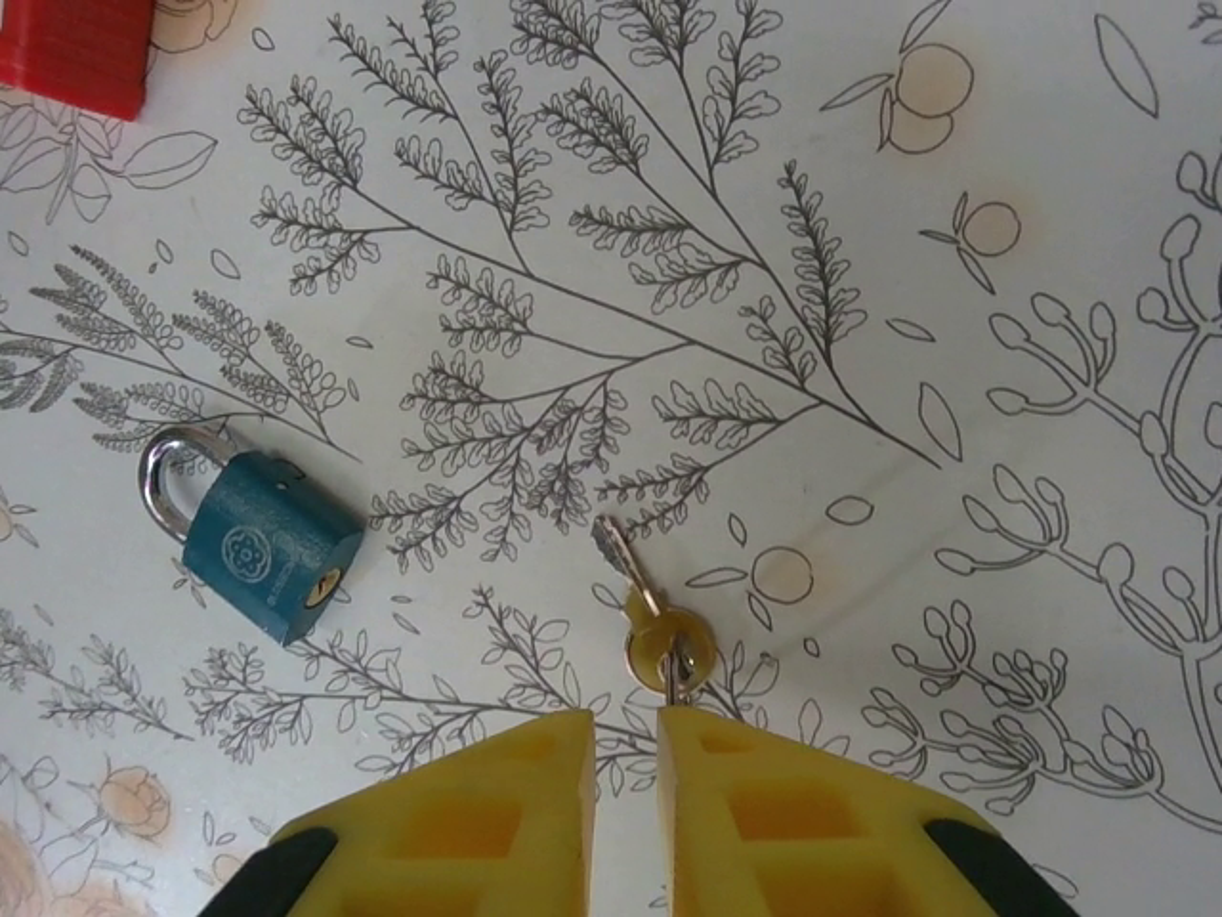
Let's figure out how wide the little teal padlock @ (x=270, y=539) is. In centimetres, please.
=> Roughly 2.5 cm.
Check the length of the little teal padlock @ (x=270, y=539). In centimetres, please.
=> My estimate is 4.4 cm.
